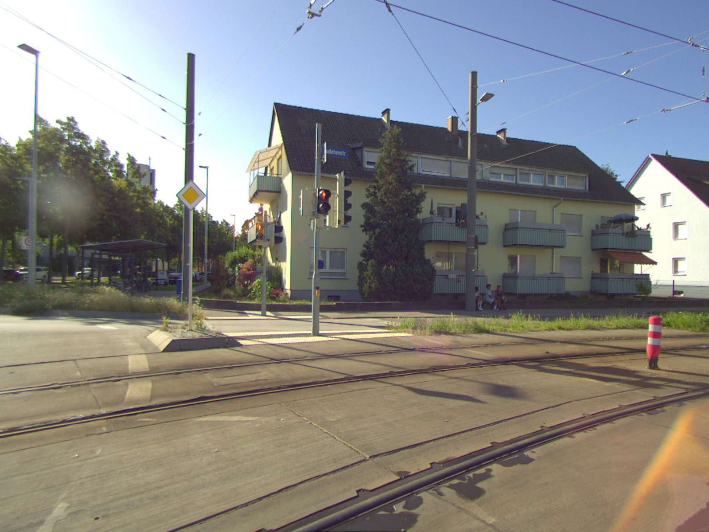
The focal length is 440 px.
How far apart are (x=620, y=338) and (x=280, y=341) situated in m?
7.47

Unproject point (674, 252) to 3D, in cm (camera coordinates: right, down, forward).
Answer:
(2627, -104, 3596)

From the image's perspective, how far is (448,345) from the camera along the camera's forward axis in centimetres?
825

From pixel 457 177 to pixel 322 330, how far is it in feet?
62.6

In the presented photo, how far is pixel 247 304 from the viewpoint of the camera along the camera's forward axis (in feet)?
55.7

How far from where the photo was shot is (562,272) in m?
29.3

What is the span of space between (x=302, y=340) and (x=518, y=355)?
3.91 metres

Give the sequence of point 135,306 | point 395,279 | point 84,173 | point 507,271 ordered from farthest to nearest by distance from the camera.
point 84,173 > point 507,271 > point 395,279 > point 135,306

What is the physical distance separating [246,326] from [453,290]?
1637cm

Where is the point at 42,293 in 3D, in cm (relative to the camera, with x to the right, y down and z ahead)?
(-1024, 86, 1428)

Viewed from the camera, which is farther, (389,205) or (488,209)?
(488,209)

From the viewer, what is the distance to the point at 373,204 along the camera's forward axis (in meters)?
19.6

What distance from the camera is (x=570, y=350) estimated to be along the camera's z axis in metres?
8.21

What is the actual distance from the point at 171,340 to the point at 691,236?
1592 inches

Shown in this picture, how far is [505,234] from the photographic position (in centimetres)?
2674

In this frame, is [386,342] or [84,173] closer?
[386,342]

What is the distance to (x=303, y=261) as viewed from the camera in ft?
75.8

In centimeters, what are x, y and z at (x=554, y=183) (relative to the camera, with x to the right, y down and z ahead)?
(1343, -533, 2941)

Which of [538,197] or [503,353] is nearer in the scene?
[503,353]

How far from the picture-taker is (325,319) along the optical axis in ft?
41.7

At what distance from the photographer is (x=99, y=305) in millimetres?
13508

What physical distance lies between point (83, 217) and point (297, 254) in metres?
28.3

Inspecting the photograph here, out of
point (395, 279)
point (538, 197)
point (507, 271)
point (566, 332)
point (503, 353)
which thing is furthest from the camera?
point (538, 197)
